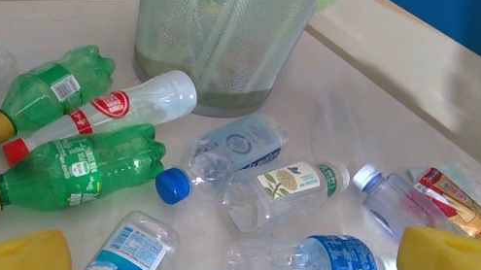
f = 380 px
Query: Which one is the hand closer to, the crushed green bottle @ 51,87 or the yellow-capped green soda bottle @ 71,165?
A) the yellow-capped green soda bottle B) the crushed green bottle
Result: A
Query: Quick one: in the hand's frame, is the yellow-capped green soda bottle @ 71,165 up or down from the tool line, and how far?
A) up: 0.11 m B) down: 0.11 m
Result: B
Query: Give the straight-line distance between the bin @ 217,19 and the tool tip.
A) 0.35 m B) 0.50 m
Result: A
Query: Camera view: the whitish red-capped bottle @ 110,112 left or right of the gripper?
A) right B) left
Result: B
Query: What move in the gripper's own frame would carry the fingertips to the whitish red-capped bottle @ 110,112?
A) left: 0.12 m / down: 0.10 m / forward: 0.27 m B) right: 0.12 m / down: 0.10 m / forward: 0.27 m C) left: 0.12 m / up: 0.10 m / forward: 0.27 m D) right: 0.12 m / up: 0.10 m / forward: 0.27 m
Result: A
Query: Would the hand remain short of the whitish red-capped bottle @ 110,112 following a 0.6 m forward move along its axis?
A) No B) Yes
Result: A
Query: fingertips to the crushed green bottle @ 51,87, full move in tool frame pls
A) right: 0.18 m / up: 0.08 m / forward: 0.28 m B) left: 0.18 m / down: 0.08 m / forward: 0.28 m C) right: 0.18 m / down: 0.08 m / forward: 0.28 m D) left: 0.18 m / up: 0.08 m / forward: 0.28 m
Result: B
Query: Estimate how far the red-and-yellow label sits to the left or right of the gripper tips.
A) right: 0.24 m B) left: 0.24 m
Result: A
